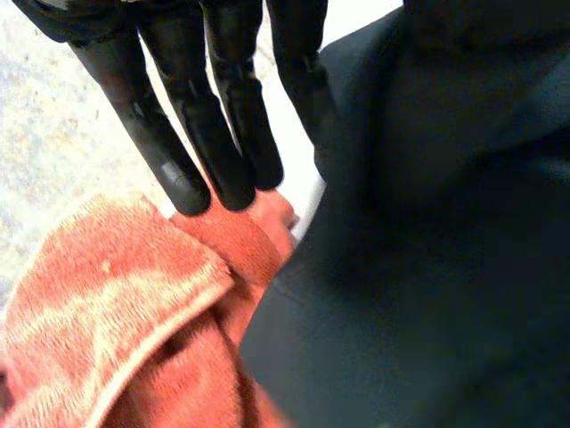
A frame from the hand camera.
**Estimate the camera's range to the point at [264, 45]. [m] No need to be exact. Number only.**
0.57

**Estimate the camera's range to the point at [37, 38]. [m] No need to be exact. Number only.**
0.45

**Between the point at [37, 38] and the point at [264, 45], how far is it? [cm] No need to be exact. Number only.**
31

